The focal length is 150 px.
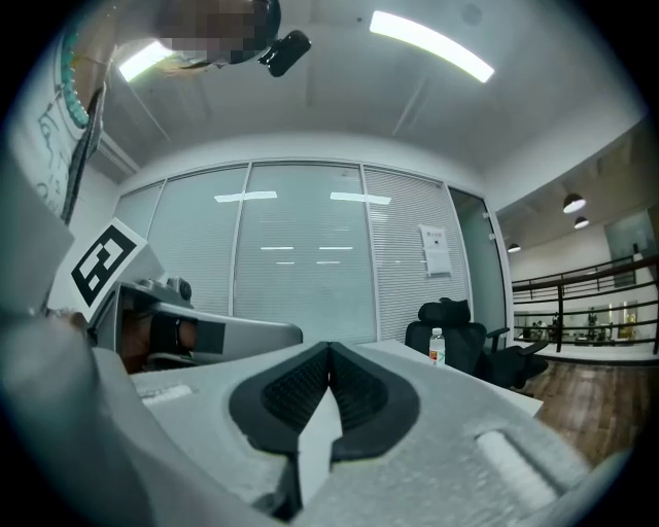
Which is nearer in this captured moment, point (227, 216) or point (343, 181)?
point (227, 216)

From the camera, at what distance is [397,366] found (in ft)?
0.227

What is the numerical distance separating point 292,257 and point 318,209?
48.7cm

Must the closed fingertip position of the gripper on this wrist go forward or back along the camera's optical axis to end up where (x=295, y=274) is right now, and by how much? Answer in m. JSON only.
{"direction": "forward", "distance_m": 1.072}

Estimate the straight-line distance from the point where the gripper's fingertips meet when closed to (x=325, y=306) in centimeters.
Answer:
108.7

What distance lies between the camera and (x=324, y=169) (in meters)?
1.436

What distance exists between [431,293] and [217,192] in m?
2.262

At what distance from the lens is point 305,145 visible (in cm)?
145.9

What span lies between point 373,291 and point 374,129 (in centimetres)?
210.3

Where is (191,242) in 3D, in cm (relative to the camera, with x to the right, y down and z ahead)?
(-125.5, -19.0, 110.5)

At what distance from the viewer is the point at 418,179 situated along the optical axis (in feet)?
5.280

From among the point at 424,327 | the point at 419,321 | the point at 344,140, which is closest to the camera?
the point at 424,327

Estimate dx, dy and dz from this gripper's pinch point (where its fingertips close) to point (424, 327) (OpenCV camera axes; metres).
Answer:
(0.643, 0.387, 0.822)

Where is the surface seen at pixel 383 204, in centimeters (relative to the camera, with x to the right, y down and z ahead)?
(50.8, -58.2, 143.1)

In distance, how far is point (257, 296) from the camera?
3.616 ft

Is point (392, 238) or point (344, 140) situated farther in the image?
point (344, 140)

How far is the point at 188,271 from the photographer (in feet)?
3.456

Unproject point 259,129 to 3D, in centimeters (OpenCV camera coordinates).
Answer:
(-87.6, -164.6, 145.1)

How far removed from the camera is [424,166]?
165.6 centimetres

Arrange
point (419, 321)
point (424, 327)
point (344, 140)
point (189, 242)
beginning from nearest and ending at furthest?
point (424, 327) < point (419, 321) < point (189, 242) < point (344, 140)

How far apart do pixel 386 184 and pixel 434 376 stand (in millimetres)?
1782

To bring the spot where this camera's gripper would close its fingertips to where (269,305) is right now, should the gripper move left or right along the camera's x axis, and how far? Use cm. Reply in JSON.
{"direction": "left", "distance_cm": 46.1}

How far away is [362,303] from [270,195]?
4.072 feet

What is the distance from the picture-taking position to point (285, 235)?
48.64 inches

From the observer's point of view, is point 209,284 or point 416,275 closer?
point 209,284

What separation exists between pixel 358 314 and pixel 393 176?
59.44 inches

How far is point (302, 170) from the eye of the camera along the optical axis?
139.9 centimetres
